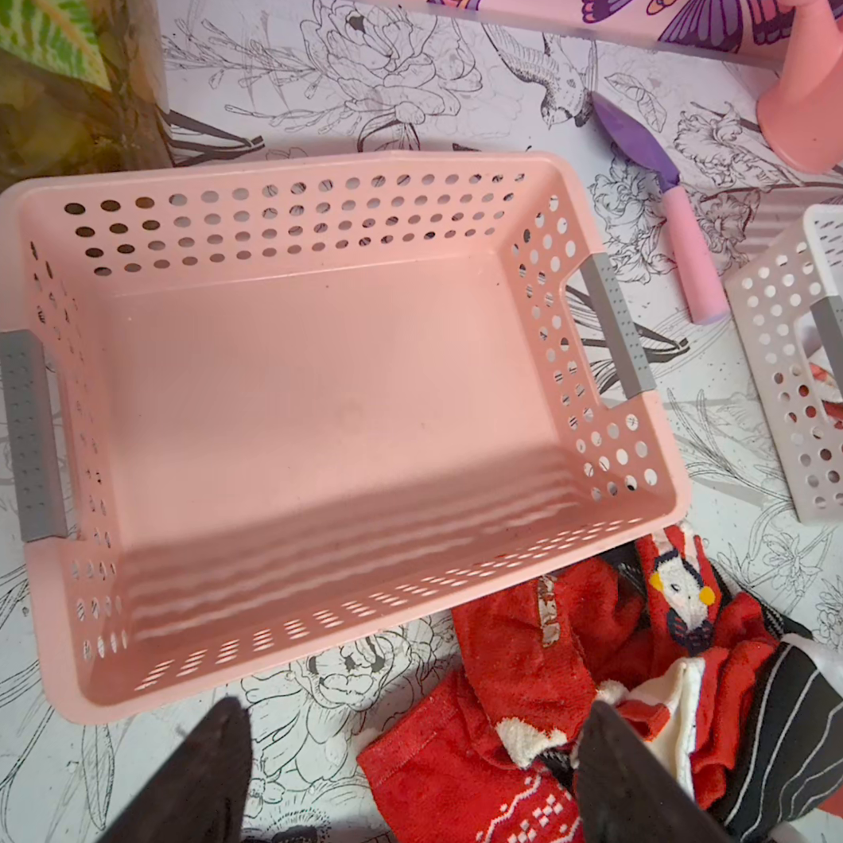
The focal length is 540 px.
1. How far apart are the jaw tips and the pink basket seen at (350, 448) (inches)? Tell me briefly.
Estimated at 9.0 inches.
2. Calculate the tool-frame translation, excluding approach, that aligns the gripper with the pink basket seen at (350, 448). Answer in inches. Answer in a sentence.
Move the gripper 1.6 inches left and 2.6 inches down.
